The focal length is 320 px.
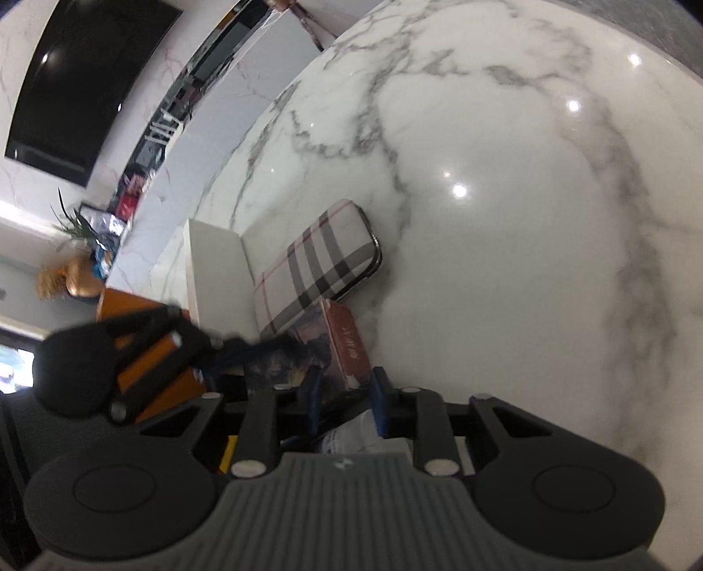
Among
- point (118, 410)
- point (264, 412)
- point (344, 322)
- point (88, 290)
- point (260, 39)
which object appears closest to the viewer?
point (264, 412)

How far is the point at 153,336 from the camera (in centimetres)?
12.6

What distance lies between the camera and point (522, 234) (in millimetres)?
140

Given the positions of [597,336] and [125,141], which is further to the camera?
[125,141]

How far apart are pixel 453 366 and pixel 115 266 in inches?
94.52

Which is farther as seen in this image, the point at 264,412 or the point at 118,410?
the point at 118,410

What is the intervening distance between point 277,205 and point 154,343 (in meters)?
0.195

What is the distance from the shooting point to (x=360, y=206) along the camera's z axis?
0.714ft

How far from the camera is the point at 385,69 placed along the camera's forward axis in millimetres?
241

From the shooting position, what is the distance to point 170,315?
0.445 ft

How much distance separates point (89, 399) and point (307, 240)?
0.151 m

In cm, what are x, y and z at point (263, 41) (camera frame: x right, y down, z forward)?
(-36.5, -111.5, 108.7)

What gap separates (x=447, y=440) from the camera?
0.068 m

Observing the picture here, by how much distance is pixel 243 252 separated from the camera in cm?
30.1

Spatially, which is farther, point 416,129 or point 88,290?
point 88,290

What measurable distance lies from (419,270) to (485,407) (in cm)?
10.3

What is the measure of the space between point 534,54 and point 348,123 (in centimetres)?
16.4

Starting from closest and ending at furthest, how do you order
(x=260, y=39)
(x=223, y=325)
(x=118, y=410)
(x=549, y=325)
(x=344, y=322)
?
(x=118, y=410)
(x=549, y=325)
(x=344, y=322)
(x=223, y=325)
(x=260, y=39)

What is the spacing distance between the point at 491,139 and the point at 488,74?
61 millimetres

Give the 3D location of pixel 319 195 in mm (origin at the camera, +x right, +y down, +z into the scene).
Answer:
(-22, -80, 252)

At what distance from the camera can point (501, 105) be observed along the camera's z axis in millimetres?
159

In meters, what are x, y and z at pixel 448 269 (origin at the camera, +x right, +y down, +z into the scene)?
(0.052, -0.014, 0.164)

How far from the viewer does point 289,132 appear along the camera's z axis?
1.047 ft
